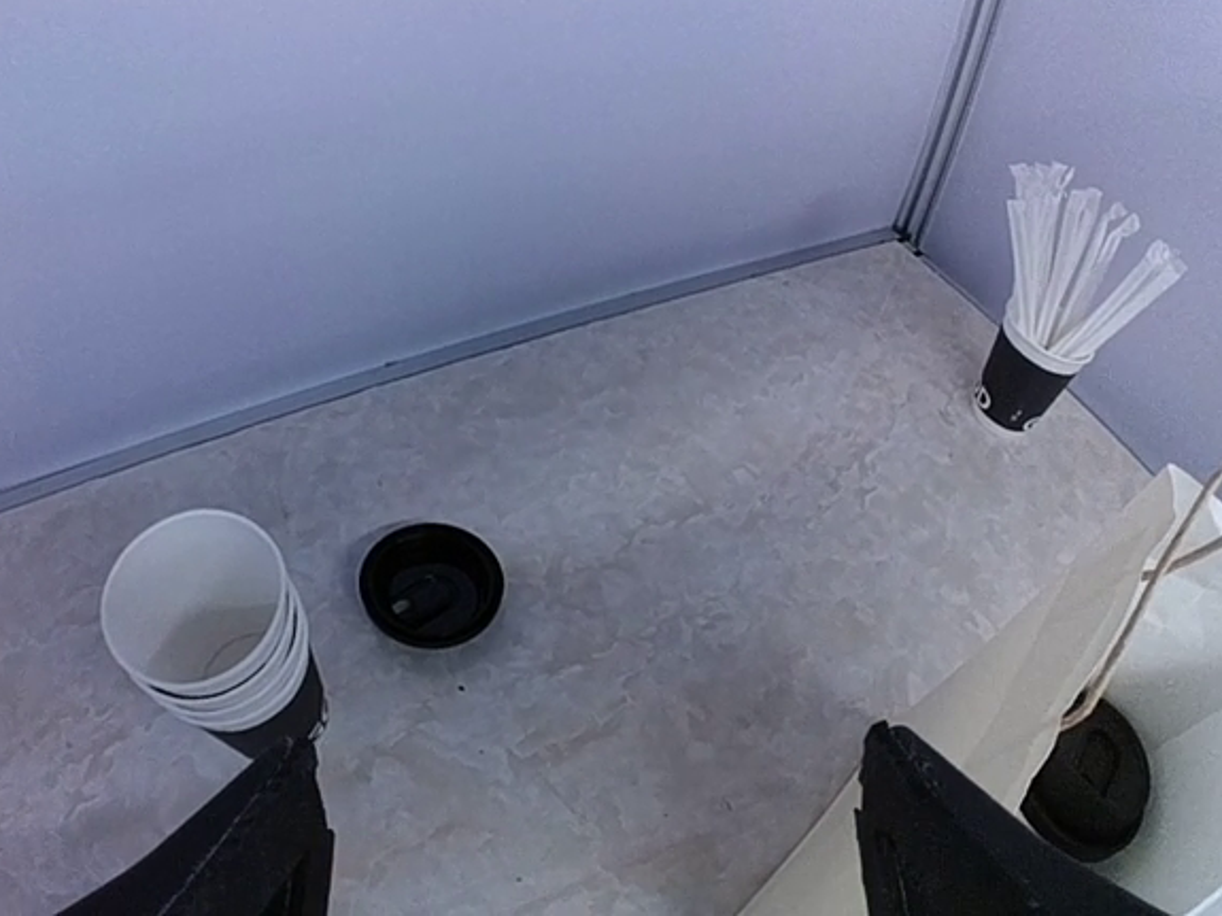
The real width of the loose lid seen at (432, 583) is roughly 9.2 cm.
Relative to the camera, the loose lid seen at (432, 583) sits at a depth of 47.0 cm.
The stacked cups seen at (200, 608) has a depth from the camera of 33.1 cm.
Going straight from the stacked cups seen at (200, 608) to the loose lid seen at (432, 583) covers 16.8 cm.
